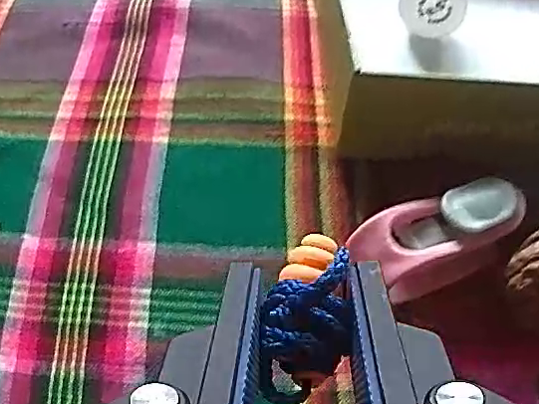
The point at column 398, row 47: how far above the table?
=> 0.0 cm
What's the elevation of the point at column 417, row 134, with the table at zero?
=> 1.6 cm
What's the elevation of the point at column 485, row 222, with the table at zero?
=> 2.2 cm
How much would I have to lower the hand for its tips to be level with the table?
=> 2.7 cm
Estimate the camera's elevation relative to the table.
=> 14.6 cm
